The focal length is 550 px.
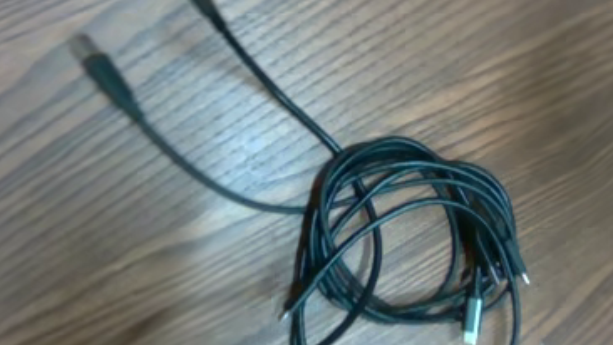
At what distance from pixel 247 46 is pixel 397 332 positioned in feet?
0.63

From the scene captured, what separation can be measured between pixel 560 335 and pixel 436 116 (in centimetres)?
17.2

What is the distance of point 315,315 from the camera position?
1.035 feet

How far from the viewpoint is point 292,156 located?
0.32 m

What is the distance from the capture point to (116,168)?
29.7cm

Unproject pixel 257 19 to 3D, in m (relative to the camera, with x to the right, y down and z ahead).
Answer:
(-0.027, -0.086, 0.316)

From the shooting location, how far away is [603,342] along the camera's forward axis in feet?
1.17

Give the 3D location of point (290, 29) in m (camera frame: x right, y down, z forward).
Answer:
(-0.008, -0.081, 0.319)

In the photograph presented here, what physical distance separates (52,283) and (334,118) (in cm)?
17.5

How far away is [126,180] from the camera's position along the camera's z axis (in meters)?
0.30

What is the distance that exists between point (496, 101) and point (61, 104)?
25.3 cm

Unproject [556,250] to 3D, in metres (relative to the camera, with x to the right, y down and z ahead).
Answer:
(0.169, 0.052, 0.350)

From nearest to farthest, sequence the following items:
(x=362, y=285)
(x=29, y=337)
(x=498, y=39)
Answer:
(x=29, y=337) → (x=362, y=285) → (x=498, y=39)

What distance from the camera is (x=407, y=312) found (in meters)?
0.33

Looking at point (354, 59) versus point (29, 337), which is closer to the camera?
point (29, 337)

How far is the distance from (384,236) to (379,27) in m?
0.13

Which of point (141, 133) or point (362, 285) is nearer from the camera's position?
point (141, 133)

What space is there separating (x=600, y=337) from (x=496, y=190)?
0.14 meters

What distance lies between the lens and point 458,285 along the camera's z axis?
33.5cm

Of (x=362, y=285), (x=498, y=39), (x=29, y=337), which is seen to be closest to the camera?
(x=29, y=337)

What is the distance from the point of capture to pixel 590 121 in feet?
1.18

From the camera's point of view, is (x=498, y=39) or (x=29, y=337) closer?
(x=29, y=337)

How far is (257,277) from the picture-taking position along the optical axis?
1.016 feet
